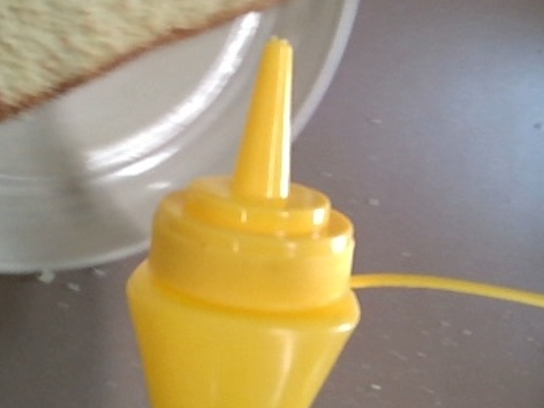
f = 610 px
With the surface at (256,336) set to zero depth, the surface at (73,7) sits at 7 cm.
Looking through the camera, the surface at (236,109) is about 22 cm away.
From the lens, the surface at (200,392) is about 10 cm away.
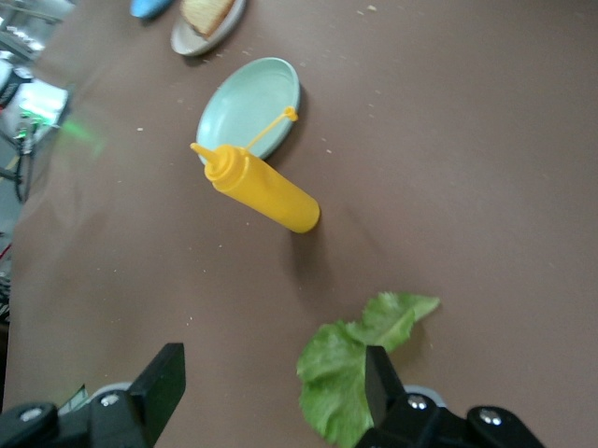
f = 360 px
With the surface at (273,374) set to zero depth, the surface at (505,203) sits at -7 cm.
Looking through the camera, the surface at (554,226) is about 30 cm away.
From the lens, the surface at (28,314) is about 77 cm away.
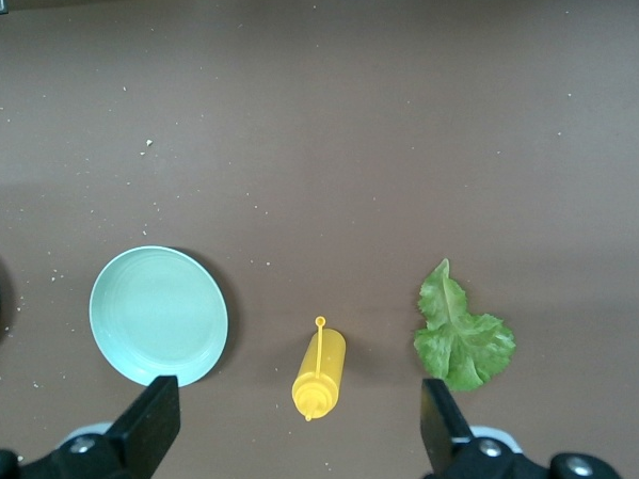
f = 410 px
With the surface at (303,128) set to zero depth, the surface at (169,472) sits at 9 cm.
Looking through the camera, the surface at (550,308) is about 51 cm away.
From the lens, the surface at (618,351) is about 50 cm away.
